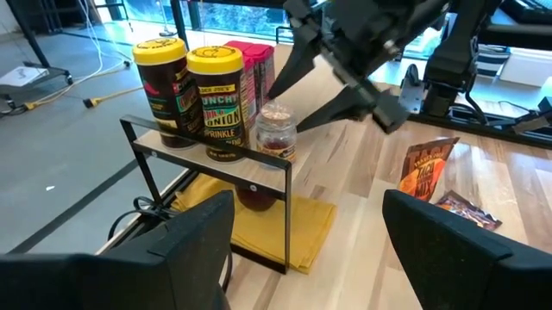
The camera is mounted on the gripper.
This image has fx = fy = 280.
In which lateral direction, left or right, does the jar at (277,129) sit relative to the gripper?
Left
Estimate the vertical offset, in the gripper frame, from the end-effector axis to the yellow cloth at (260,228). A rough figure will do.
Down 18 cm
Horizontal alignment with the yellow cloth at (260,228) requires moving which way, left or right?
Left
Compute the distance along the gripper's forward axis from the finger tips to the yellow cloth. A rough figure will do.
24 cm
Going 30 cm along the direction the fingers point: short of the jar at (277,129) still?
No
